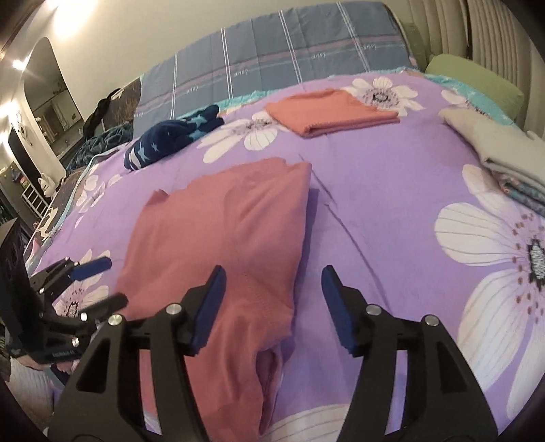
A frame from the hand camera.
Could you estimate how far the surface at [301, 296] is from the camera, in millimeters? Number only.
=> 138
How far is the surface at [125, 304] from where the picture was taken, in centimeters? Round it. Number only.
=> 14
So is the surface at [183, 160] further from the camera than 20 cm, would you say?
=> yes
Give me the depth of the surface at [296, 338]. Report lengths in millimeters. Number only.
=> 121
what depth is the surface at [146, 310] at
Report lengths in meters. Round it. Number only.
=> 0.15
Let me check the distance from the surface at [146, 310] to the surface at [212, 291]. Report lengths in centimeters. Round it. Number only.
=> 12
